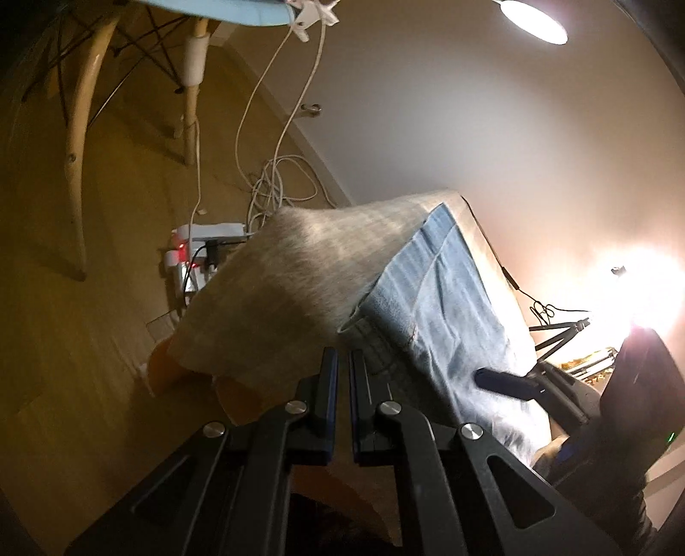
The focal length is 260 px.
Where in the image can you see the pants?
(445, 296)

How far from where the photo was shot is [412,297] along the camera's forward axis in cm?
17.4

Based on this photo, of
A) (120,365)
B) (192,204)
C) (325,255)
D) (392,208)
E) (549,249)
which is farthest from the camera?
(549,249)

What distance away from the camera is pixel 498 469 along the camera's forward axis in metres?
0.05

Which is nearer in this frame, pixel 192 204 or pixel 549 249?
pixel 192 204

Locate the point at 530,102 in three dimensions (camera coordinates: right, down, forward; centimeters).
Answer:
(49.5, -49.1, 42.6)

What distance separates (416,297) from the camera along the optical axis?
0.18m

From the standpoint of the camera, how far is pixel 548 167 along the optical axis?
482 mm

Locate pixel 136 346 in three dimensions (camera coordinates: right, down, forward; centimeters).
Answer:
(-33.6, 9.5, 32.8)

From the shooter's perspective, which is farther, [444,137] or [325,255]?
[444,137]

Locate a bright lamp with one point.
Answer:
(642, 291)

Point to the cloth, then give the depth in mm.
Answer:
(301, 274), 140 mm

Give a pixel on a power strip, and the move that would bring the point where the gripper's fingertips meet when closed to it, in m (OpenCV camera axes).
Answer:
(201, 245), offset (-0.244, -0.110, 0.278)

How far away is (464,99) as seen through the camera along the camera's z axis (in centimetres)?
52.3

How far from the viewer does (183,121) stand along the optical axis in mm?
385

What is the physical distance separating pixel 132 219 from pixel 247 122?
1.729 ft

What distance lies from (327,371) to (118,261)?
466mm

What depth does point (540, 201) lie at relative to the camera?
0.53m

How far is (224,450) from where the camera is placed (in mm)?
62

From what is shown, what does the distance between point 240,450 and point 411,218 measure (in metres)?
0.25

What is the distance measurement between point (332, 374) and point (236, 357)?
0.10 meters
